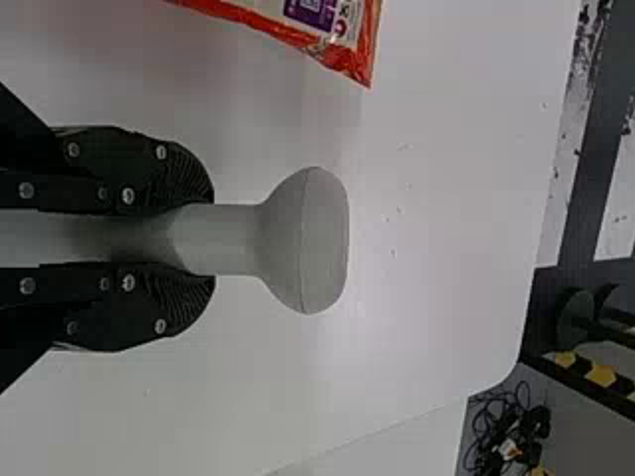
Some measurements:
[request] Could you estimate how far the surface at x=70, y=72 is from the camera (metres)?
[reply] 0.227
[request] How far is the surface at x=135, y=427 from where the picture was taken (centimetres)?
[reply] 29.2
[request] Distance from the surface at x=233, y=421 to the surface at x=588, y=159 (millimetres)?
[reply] 1999
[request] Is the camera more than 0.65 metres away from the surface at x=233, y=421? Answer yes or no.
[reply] No.
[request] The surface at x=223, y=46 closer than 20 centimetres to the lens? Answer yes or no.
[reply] No.
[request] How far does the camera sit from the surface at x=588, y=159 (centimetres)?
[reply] 180.6
